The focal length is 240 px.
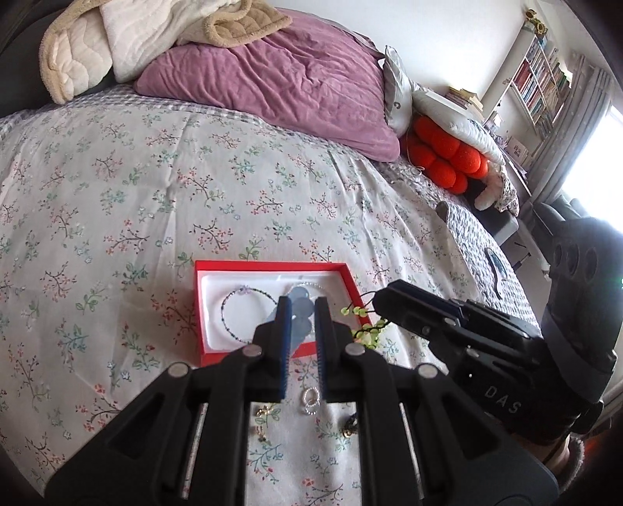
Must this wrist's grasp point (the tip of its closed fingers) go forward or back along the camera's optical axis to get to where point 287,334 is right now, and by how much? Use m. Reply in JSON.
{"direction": "back", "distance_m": 0.039}

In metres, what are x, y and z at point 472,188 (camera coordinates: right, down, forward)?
(0.749, -0.246, 0.835)

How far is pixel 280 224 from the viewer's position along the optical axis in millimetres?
358

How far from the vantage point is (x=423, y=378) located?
0.061m

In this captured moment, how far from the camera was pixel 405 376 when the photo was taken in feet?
0.217

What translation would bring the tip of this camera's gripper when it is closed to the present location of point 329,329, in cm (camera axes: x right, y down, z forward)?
(1.2, -0.1, -3.9)

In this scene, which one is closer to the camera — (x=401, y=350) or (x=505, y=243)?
(x=401, y=350)

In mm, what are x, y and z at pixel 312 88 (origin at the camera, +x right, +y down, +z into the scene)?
(30, -432, 561)

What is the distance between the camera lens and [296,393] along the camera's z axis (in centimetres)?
21.5

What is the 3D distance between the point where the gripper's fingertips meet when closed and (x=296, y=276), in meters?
0.139

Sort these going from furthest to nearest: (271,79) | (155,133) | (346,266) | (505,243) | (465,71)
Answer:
(465,71) → (505,243) → (271,79) → (155,133) → (346,266)

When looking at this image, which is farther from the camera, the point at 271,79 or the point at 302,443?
the point at 271,79

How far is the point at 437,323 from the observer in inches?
4.13

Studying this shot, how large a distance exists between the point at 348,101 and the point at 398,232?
0.431m

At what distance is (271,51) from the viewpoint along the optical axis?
1.642ft

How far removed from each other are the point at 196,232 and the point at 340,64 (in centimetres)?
67.9

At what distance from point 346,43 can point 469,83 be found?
107.7cm

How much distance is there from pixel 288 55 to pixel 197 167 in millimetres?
479

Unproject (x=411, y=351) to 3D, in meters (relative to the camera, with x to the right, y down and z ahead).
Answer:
(0.167, 0.161, 0.310)

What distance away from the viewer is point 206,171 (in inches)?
13.37

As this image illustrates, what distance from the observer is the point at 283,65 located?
517 mm

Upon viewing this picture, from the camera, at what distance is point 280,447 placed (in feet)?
0.560

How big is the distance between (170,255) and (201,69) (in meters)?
0.474

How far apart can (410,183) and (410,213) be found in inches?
7.39

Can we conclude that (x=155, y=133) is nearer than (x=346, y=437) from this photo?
No

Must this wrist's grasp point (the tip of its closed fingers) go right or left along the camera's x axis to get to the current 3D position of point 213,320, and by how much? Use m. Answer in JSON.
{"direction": "left", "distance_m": 0.078}

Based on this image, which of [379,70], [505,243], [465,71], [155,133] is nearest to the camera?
[155,133]
